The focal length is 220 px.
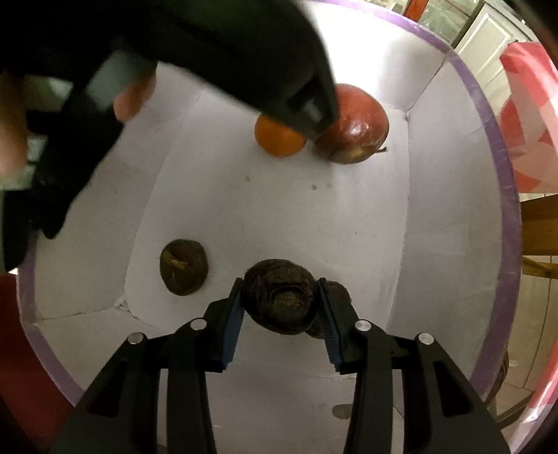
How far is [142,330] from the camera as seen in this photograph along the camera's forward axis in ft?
0.48

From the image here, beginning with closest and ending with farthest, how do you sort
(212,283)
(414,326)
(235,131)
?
1. (414,326)
2. (212,283)
3. (235,131)

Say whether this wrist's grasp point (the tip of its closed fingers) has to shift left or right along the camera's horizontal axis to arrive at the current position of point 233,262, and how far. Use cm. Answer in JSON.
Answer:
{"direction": "left", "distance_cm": 3.8}

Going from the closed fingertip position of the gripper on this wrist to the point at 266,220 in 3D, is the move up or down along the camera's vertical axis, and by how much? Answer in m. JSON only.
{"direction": "up", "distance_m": 0.045}

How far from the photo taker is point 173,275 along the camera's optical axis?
5.52 inches

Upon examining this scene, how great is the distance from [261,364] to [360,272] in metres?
0.11

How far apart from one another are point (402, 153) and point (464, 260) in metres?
0.13

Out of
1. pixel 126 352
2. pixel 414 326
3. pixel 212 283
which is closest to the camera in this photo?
pixel 126 352

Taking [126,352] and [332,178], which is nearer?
[126,352]

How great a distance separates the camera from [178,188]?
17.0 centimetres

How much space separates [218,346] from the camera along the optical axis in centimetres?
6.7

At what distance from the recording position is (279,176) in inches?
6.84

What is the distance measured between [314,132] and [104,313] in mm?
209

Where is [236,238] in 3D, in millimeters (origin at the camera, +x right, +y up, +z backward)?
(-35, -5, -165)

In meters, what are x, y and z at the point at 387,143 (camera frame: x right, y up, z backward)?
(0.106, 0.087, -0.182)

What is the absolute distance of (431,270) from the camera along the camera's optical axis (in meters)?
0.12

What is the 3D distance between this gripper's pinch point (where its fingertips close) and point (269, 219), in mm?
61

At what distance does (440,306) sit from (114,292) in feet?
0.85

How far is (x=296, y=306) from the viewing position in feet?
0.33

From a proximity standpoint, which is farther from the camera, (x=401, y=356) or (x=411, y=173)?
(x=411, y=173)

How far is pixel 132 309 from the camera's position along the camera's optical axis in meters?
0.15

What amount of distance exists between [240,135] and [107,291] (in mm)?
189

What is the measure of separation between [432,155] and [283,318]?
172 mm

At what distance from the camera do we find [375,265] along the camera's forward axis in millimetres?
163

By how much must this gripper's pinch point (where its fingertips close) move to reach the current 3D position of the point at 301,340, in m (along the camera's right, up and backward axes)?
(0.015, -0.048, -0.023)

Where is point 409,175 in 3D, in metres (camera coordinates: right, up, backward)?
(0.124, 0.054, -0.174)

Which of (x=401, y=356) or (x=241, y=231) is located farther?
(x=241, y=231)
